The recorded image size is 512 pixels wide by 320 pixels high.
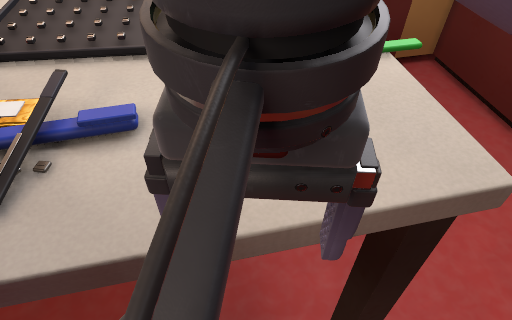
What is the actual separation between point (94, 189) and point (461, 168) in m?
0.361

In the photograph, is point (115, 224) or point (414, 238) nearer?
point (115, 224)

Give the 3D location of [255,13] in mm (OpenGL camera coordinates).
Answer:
(0, 30, -71)

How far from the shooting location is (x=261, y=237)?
0.992 ft

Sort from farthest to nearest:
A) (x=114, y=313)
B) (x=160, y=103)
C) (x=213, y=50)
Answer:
1. (x=114, y=313)
2. (x=160, y=103)
3. (x=213, y=50)

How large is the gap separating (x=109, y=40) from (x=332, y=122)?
52.0 centimetres

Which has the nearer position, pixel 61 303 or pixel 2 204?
pixel 2 204

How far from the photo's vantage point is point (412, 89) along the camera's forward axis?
450 millimetres

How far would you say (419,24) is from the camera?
5.769 ft

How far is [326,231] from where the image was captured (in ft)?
0.574

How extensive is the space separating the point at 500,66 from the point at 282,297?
53.55 inches

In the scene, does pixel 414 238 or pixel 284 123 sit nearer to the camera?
pixel 284 123

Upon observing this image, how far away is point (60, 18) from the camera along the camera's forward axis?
0.579m

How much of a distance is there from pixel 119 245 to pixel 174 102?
0.734 feet

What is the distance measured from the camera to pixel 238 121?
0.072 metres

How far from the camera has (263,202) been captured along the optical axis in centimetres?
32.1

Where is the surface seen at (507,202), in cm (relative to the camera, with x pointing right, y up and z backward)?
(90.3, -15.3, -125.6)

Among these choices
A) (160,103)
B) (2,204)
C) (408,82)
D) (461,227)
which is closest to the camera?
(160,103)

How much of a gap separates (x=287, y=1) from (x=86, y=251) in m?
0.279

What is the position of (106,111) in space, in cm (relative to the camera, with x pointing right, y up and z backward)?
(-16.1, 5.2, -37.7)

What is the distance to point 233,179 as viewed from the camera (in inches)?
2.64

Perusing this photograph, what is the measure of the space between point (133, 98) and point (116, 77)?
58 mm

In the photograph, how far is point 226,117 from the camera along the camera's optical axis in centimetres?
7.3
